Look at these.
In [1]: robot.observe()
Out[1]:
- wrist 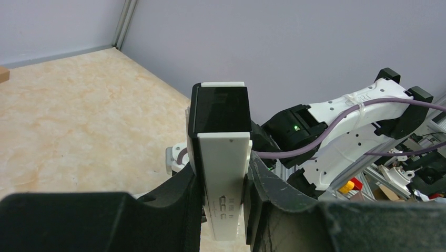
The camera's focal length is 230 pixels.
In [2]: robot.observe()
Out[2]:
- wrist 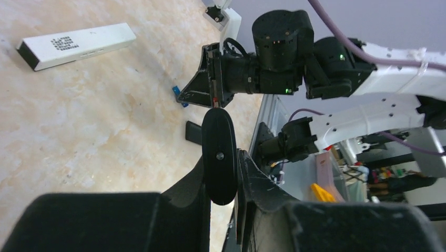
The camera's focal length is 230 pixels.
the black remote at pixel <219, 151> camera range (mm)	97
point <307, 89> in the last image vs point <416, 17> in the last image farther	point <416, 17> in the last image
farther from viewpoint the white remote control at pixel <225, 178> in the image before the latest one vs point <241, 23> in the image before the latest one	point <241, 23> in the image before the latest one
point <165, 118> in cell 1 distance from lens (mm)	683
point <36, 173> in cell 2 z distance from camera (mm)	226
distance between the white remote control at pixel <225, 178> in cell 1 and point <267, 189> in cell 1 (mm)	26
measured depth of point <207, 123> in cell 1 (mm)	83
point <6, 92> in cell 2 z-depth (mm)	229
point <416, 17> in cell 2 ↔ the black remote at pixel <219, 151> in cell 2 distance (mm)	755
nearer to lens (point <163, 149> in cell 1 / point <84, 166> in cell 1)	point <84, 166> in cell 1
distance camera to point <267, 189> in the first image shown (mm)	82
